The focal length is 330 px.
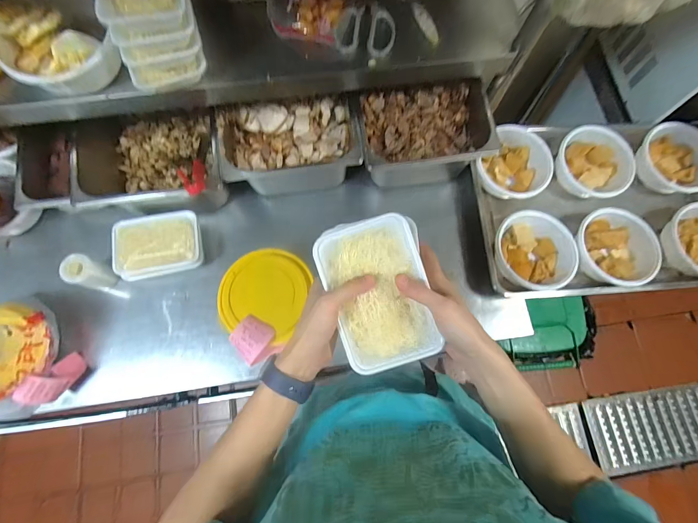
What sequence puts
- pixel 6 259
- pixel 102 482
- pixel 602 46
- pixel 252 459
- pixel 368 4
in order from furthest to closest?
pixel 102 482 > pixel 602 46 > pixel 6 259 > pixel 368 4 > pixel 252 459

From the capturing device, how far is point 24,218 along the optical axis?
0.713 m

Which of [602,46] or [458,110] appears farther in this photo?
[602,46]

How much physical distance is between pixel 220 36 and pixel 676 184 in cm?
106.1

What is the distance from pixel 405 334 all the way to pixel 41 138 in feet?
2.786

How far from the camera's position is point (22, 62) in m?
0.516

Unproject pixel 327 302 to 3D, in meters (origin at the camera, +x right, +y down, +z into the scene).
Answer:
(-0.022, 0.044, 0.354)

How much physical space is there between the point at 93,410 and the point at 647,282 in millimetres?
1195

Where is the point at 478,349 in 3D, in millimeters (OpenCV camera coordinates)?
(137, 93, 348)

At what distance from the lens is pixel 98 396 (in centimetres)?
65.9

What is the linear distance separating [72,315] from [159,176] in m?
0.351

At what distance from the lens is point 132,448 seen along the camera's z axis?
54.60 inches

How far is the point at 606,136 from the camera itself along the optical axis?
0.780m

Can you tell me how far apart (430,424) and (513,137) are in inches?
27.18

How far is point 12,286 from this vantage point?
73.7cm

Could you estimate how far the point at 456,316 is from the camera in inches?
13.60

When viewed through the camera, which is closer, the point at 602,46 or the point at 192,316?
the point at 192,316

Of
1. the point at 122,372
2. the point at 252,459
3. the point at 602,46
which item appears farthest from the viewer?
the point at 602,46

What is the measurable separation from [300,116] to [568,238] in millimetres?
614

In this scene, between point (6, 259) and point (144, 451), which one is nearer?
point (6, 259)

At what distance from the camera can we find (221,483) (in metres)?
0.324

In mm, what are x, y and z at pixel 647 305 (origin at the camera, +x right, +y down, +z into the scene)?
(1332, 196, 1457)

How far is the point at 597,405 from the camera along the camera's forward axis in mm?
1425
